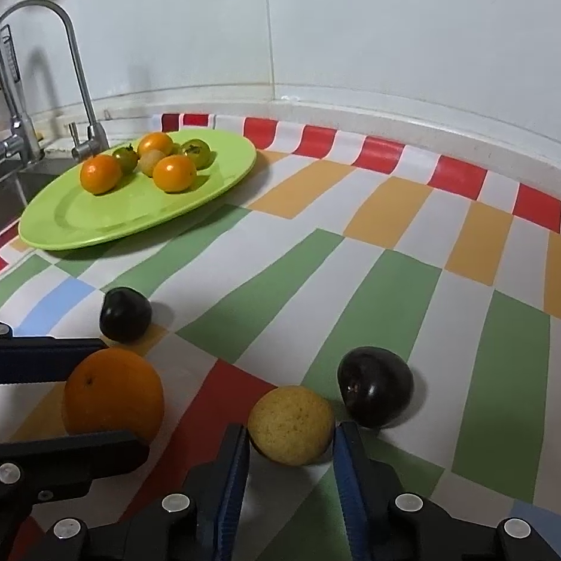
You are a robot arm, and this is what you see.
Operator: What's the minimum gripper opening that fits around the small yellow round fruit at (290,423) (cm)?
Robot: 2.7
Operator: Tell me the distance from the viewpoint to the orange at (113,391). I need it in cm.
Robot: 11.2
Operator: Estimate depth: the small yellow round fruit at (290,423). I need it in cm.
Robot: 11.2
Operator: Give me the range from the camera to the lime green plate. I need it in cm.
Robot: 26.4
